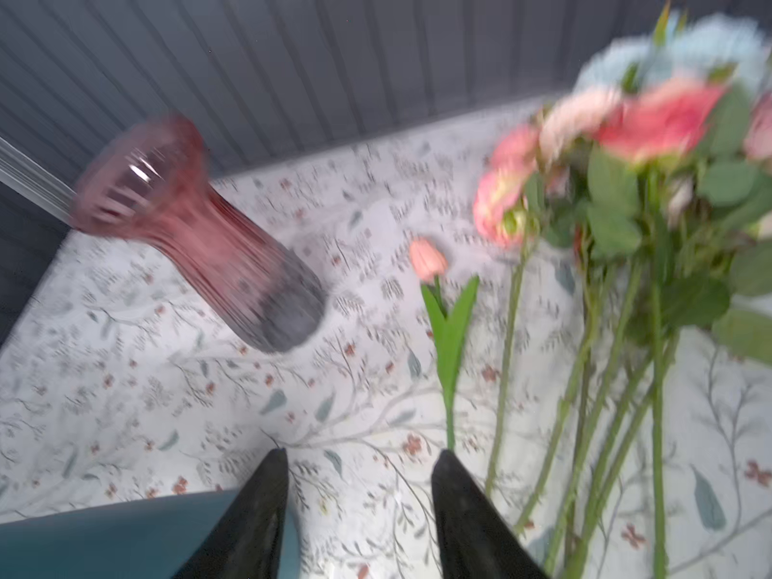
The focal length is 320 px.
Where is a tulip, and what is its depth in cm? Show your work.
Location: (429, 258)
Endpoints: (415, 238), (436, 275)
Size in pixels = √((436 − 415)² + (275 − 238)²) = 43 px
Physical size ≈ 4.3 cm
Distance from the camera = focal length × physical size / size in pixels = 320 × 4.3 / 43 = 32.0 cm
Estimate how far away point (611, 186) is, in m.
0.252
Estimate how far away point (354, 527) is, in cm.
26.7
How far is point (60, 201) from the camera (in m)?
0.690
